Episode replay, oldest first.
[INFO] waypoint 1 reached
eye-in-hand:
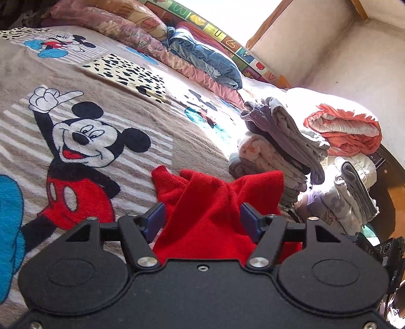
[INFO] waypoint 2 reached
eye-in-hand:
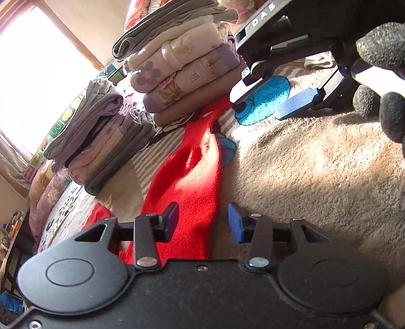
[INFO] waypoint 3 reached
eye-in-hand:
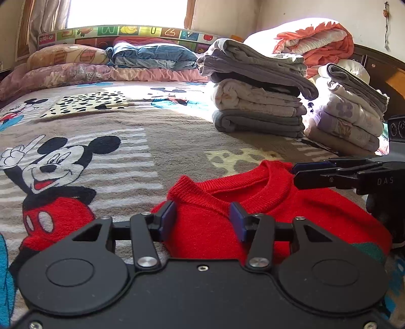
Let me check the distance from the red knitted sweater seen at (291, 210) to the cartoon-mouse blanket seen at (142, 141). 23.4 centimeters.
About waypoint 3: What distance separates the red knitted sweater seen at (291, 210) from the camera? 16.5 centimeters.
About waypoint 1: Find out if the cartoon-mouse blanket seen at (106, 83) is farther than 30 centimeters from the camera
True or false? True.
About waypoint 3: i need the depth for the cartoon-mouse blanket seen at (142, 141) 28.8 centimeters.
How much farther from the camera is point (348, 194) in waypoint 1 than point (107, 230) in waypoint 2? 34.8 centimeters.
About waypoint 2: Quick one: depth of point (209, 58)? 27.4 centimeters.
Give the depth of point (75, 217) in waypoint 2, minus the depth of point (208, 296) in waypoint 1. 33.8 centimeters.
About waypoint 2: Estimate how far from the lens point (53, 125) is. 125.8 centimeters.
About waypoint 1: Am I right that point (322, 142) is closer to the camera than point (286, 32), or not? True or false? True.
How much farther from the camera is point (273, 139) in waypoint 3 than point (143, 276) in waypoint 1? 33.3 centimeters.
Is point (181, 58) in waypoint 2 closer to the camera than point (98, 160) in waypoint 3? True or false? False.
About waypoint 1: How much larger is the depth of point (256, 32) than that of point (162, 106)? 83.0 centimeters.
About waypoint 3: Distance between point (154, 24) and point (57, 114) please 128.6 centimeters.
